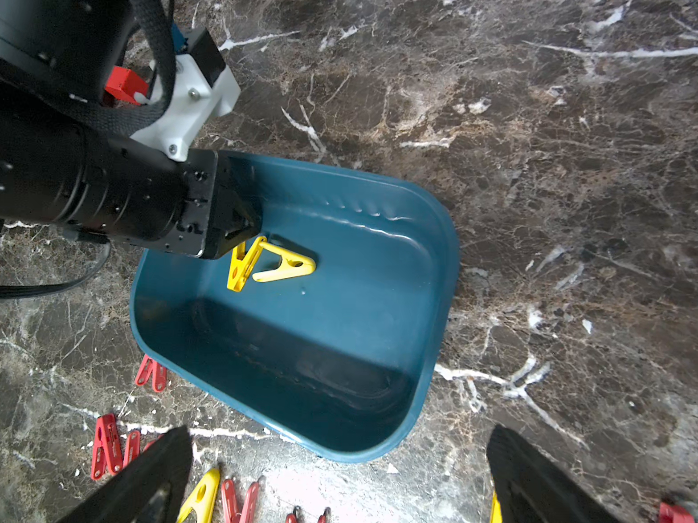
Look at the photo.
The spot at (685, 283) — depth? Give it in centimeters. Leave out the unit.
19.7
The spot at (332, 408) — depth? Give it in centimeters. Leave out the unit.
23.0
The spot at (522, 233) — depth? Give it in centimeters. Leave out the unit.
23.0
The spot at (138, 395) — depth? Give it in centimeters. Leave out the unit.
30.2
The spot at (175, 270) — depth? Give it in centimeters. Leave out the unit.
27.1
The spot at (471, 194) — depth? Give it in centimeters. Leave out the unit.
24.7
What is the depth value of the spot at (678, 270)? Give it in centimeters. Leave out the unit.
19.9
